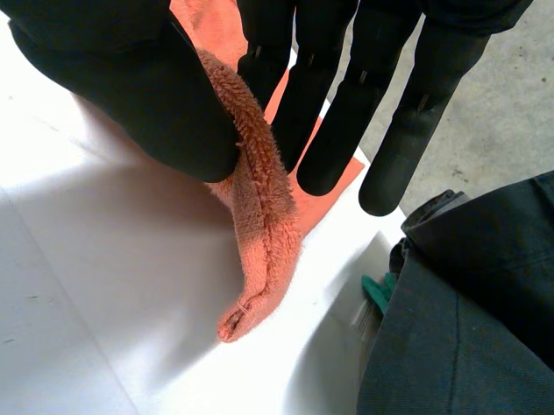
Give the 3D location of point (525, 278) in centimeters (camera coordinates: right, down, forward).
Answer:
(11.6, 3.3, 16.0)

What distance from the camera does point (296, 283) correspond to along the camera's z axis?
0.245m

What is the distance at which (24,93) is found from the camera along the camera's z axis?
0.524 feet

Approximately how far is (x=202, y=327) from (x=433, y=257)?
0.450ft

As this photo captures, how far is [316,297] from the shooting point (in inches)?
10.01

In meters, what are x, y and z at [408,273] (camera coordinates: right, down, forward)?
(0.073, 0.036, 0.191)

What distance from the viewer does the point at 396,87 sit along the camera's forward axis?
0.559 m

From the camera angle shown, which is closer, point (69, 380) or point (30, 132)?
point (69, 380)

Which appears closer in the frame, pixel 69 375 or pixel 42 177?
pixel 69 375

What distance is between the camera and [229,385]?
0.531ft

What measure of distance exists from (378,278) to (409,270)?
0.562ft

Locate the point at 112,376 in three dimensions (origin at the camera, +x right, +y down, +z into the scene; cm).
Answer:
(-6.1, 6.3, 12.7)

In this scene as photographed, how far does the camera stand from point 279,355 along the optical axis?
196mm

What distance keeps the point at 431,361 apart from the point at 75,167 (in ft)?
0.584

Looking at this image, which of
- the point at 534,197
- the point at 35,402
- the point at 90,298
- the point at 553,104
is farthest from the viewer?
the point at 553,104

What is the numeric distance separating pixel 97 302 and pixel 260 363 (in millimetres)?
91

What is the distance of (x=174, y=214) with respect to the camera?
19.1cm

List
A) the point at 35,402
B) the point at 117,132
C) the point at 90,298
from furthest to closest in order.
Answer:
the point at 117,132 → the point at 90,298 → the point at 35,402

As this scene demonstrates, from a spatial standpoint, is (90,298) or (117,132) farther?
(117,132)

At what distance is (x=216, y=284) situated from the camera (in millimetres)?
188

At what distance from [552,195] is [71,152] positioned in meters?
0.224

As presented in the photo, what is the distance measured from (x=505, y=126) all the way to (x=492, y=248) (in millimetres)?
433

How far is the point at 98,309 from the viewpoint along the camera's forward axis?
5.32 inches
